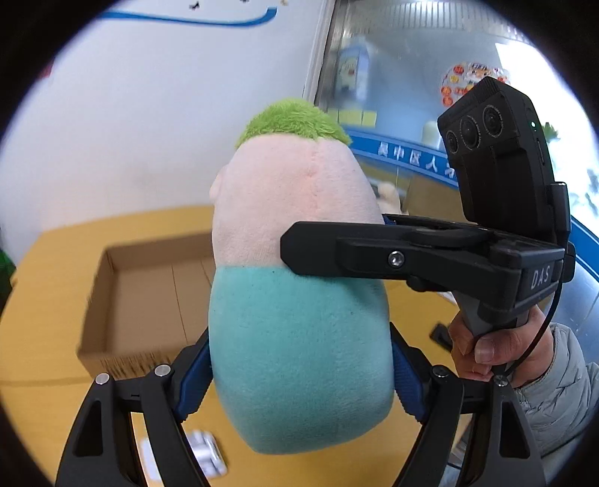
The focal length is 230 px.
**Please compare the open cardboard box near (x=150, y=296) and the plush toy near (x=300, y=337) and say which is nearer to the camera.
[1] the plush toy
[2] the open cardboard box**
1

**camera distance: point (x=382, y=185) less than point (x=304, y=354)?
[1] Yes
[2] No**
2

**farther from camera: point (x=207, y=86) than point (x=352, y=383)?
[1] Yes
[2] No**
1

**Give me the range from the camera to point (x=225, y=121).
[1] 81.9 cm
[2] 53.8 cm**
1

**For this image, determine the depth of point (x=218, y=314).
[1] 9.2 cm
[2] 16.9 cm**
1

**Say how far point (x=207, y=86) is from point (x=304, y=354).
[1] 164.5 cm
[2] 264.9 cm
[3] 63.4 cm
[4] 102.1 cm**
4

